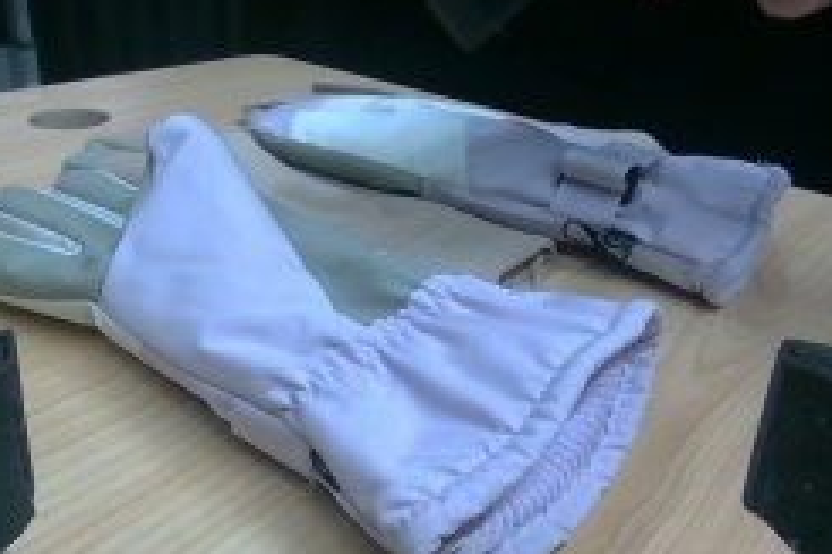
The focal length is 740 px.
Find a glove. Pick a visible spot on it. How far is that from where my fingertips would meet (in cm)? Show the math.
Where the fingertips would meet: pixel (382, 385), depth ≈ 11.4 cm
Glove: pixel (670, 212), depth ≈ 29.0 cm
Ahead = object depth - fingertip depth = 29.0 - 11.4 = 17.6 cm
Right of the fingertips ≈ 12.9 cm
Down from the fingertips ≈ -5.7 cm
Distance = √(ahead² + right² + down²) = √(17.6² + 12.9² + (-5.7)²) = 22.6 cm
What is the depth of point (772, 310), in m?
0.285
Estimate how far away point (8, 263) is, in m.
0.243
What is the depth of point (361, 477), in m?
0.156
